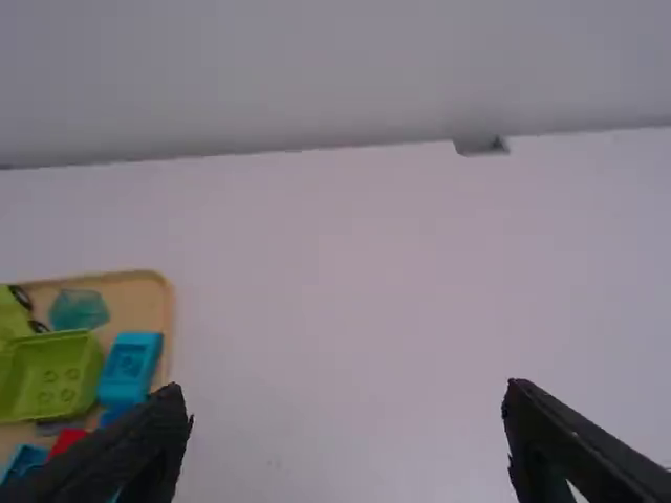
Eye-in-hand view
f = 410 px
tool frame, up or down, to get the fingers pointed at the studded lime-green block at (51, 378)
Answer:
down
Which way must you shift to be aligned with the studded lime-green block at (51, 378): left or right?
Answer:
left
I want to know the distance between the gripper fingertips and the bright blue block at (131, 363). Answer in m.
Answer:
0.289 m
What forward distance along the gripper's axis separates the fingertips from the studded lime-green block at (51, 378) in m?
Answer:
0.167 m
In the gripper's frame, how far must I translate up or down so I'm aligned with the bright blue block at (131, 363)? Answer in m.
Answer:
0.147 m down
